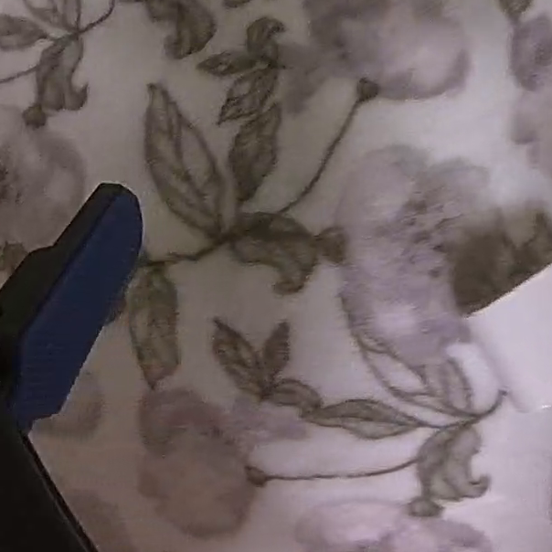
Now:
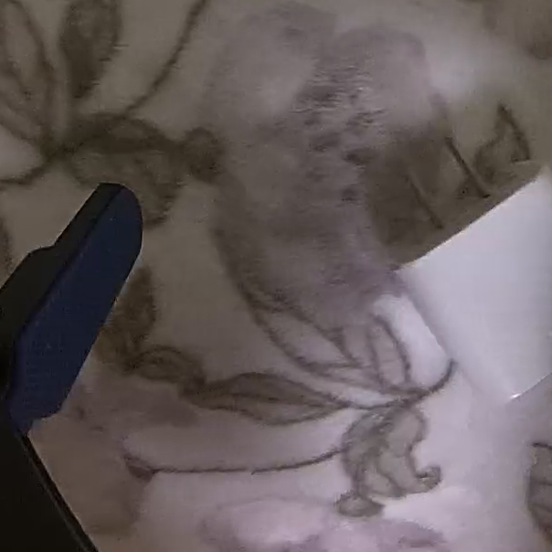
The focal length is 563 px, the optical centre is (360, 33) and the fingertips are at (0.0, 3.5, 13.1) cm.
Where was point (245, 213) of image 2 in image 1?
[362, 285]
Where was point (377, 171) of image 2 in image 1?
[455, 257]
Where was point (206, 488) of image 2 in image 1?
[307, 492]
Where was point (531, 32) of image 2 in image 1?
out of view
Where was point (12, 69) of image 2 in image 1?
[187, 176]
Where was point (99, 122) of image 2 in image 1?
[258, 219]
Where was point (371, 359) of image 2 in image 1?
[443, 389]
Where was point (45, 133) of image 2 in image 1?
[215, 224]
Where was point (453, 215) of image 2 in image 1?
[506, 285]
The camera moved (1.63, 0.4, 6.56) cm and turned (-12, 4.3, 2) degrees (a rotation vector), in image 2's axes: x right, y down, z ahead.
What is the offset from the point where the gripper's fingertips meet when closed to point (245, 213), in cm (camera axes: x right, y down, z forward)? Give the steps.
Same point in image 1: (362, 285)
Lens distortion: too large to triangulate
Depth ≈ 12.7 cm
Right of the camera ≈ -2.7 cm
Down from the camera ≈ 4.3 cm
From the fingertips = (right, down, depth) - fingertips = (-2.7, 4.3, 12.7) - (0.0, 3.5, 13.1) = (-2.7, 0.8, -0.4) cm
Would closing now pinch that exact spot? maybe
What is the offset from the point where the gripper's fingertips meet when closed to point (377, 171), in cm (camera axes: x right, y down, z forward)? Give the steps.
Same point in image 1: (455, 257)
Lens distortion: too large to triangulate
Depth ≈ 13.1 cm
Right of the camera = (x - centre x) · depth / focal length = (377 - 360) · 13.1 / 563 = 0.4 cm
Down from the camera = (y - centre y) · depth / focal length = (171 - 33) · 13.1 / 563 = 3.2 cm
From the fingertips = (right, down, depth) - fingertips = (0.4, 3.2, 13.1) - (0.0, 3.5, 13.1) = (0.4, -0.3, 0.0) cm
Would closing now pinch that exact spot? yes
